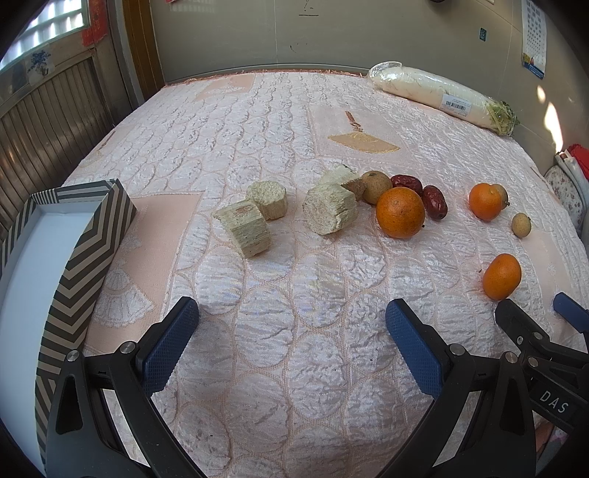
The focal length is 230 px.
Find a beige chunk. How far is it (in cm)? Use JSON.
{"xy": [242, 220], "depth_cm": 11.3}
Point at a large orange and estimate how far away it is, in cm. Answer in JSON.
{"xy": [399, 206], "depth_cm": 12.1}
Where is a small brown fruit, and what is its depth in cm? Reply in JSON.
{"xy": [377, 181], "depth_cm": 14.3}
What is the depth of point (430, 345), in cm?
6.6
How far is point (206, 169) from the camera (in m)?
0.184
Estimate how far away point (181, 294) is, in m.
0.117
